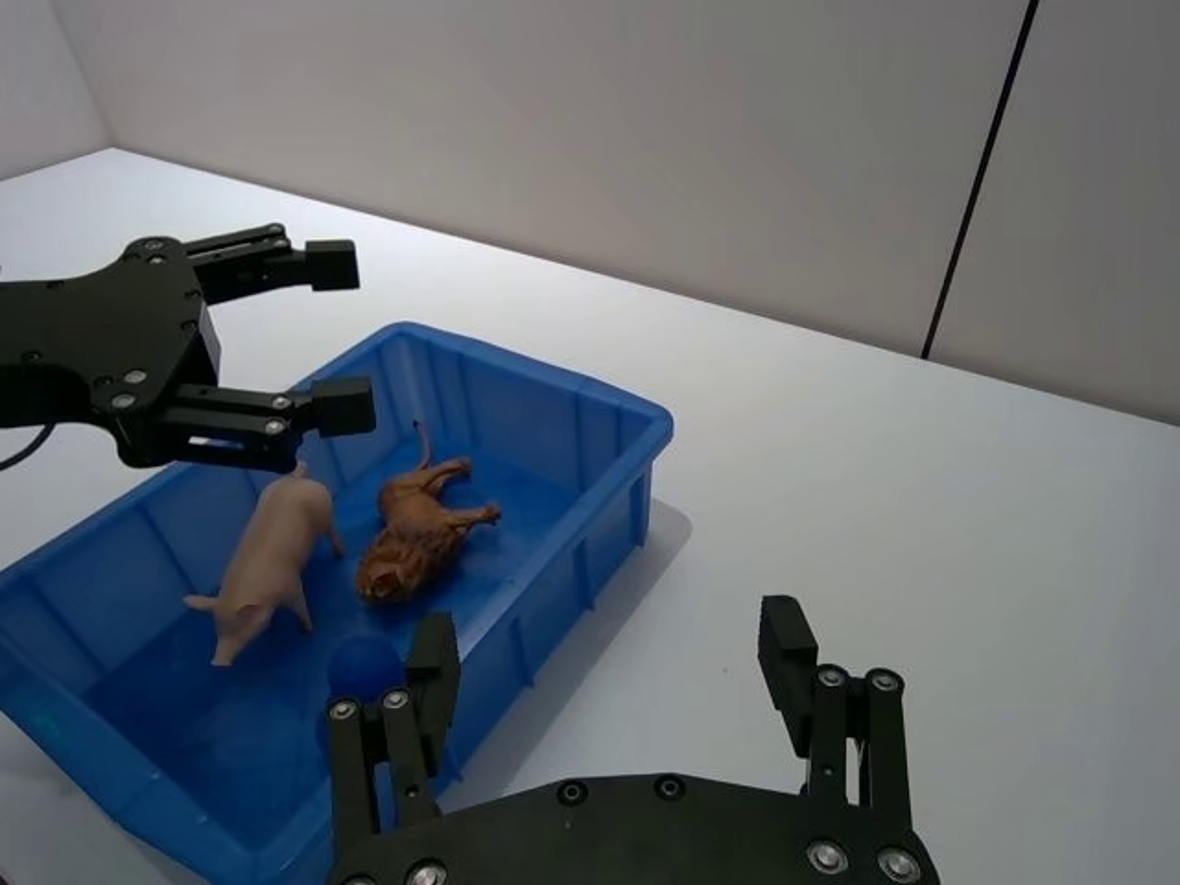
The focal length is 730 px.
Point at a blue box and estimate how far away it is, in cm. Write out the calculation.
Pixel: (198, 755)
Opposite edges: (86, 789), (592, 379)
Span in pixels = sqrt((592 - 86)^2 + (789 - 379)^2) = 651 px
True span: about 24.5 cm
Distance from the camera = focal length * true span / span in pixels = 730 * 24.5 / 651 = 27.5 cm
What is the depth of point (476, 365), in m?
0.38
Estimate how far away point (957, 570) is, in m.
0.35
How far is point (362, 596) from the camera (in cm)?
33.3
